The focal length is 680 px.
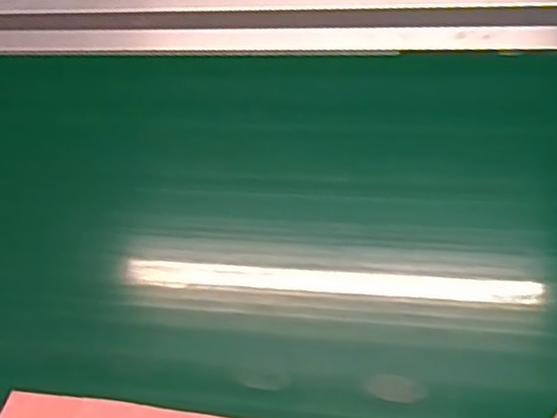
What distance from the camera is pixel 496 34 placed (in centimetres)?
61.3

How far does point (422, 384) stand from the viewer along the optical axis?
1.245 feet

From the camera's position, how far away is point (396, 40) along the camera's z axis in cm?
64.6

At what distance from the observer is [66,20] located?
0.826 m

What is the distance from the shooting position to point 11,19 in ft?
2.750

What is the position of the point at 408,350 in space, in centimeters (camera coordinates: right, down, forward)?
(7.7, 8.2, 38.9)

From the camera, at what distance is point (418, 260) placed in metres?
0.458

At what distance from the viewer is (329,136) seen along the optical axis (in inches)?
27.55

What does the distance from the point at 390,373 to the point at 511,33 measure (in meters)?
0.375

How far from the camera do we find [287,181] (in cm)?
72.6

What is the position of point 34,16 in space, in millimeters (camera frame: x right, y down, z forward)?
(-272, -221, 833)

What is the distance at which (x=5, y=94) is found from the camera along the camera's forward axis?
967 millimetres

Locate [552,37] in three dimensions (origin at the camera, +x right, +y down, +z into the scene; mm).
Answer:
(253, -158, 594)
